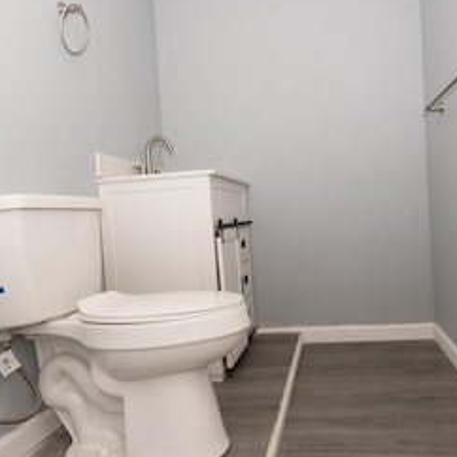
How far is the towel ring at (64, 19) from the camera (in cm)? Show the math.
Edge pixels: (73, 2), (76, 57)
Physical size ~ 18.6 cm
Size in pixels = sqrt((76 - 73)**2 + (57 - 2)**2) = 55 px
Focal length ~ 460 px
Distance from the camera = focal length * physical size / size in pixels = 460 * 18.6 / 55 = 155.6 cm
